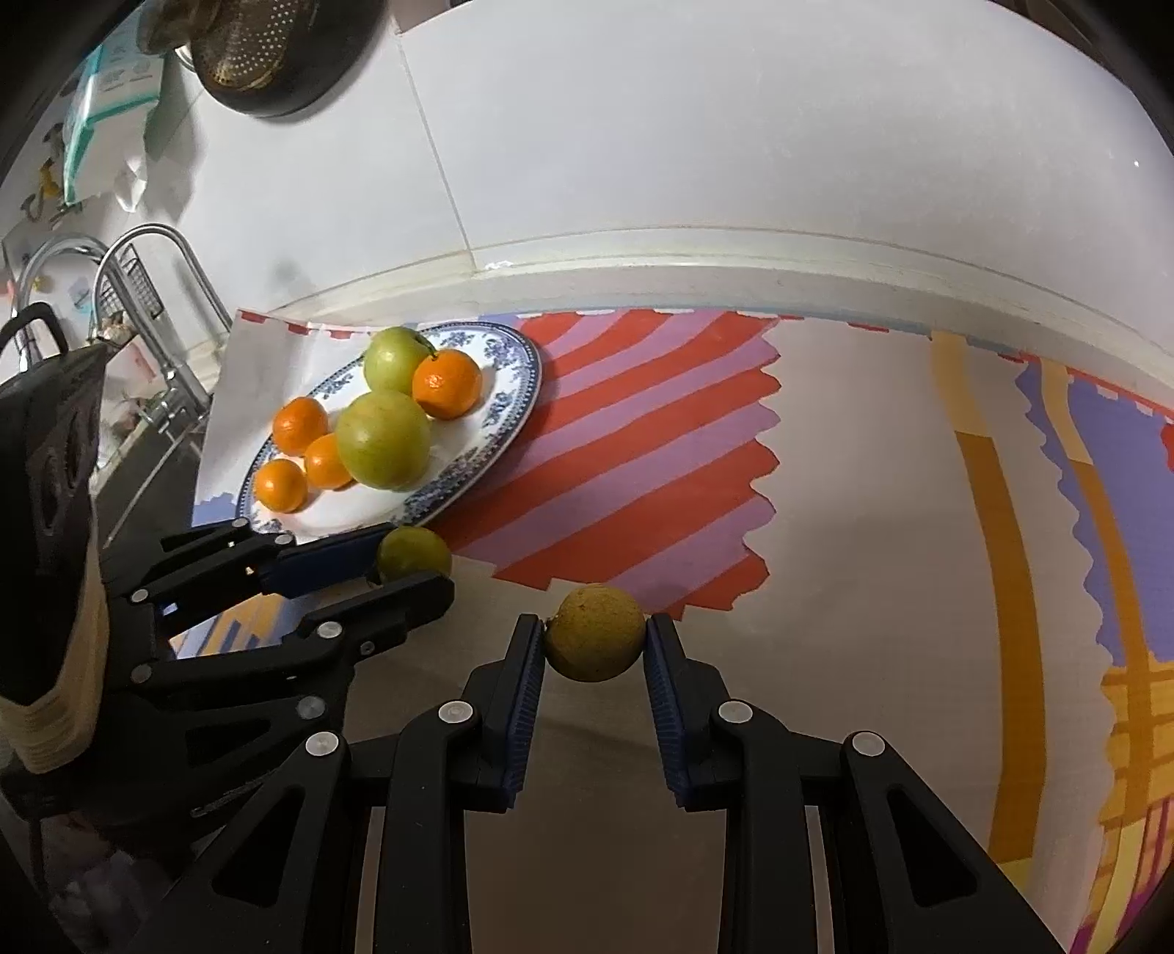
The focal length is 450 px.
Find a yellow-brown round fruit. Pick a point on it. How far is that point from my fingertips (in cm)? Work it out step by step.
Where the fingertips would meet: pixel (597, 630), depth ~ 12.9 cm
Yellow-brown round fruit: pixel (596, 630), depth ~ 10.7 cm
Ahead = object depth - fingertip depth = 10.7 - 12.9 = -2.2 cm
Right of the fingertips ~ 0.0 cm
Down from the fingertips ~ -0.6 cm
Total distance = sqrt(ahead**2 + right**2 + down**2) = sqrt((-2.2)**2 + 0.0**2 + (-0.6)**2) = 2.3 cm
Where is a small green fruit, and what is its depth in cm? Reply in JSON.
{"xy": [414, 555], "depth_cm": 14.8}
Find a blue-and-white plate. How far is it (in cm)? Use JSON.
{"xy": [513, 395], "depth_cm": 23.1}
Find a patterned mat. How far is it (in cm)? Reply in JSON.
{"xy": [881, 513], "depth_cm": 15.6}
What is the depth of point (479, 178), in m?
0.235
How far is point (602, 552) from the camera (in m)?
0.173
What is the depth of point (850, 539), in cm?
15.3
